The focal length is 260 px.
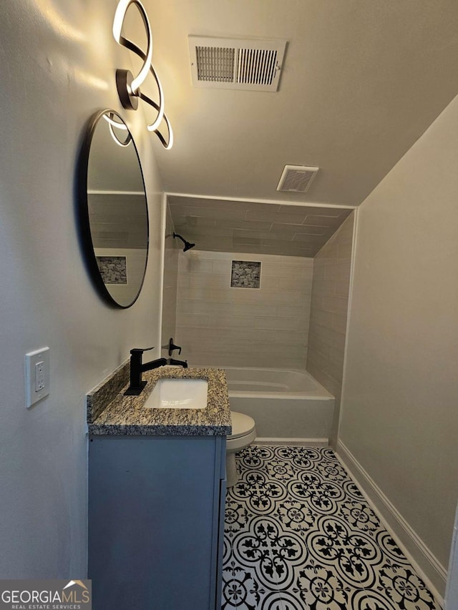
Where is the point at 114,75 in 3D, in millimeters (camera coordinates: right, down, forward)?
(-451, -902, 1005)

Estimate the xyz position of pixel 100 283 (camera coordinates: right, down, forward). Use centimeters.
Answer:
(-45, -8, 90)

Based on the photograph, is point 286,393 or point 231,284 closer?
point 286,393

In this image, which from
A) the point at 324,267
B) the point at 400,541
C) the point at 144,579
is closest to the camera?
the point at 144,579

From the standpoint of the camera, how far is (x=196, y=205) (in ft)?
7.40

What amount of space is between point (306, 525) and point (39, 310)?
180cm

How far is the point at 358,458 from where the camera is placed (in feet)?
6.24

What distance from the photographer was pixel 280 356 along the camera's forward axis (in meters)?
3.19

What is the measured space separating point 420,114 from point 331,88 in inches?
20.1

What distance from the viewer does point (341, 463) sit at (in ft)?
6.86

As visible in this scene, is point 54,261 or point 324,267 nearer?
point 54,261

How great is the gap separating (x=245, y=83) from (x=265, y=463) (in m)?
2.48

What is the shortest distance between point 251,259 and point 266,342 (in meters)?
1.04

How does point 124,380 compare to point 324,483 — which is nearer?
point 124,380

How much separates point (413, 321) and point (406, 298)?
14cm

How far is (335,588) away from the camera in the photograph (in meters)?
1.19

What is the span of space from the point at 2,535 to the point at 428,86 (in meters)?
2.18

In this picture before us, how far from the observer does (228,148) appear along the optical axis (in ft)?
5.41

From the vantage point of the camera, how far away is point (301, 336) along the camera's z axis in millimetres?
3172

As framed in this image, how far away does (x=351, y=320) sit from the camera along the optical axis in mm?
2168

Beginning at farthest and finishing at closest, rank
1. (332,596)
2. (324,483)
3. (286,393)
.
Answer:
(286,393) > (324,483) > (332,596)

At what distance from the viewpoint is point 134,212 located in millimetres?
1258

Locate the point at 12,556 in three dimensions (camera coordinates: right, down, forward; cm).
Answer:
(-47, 55, 56)
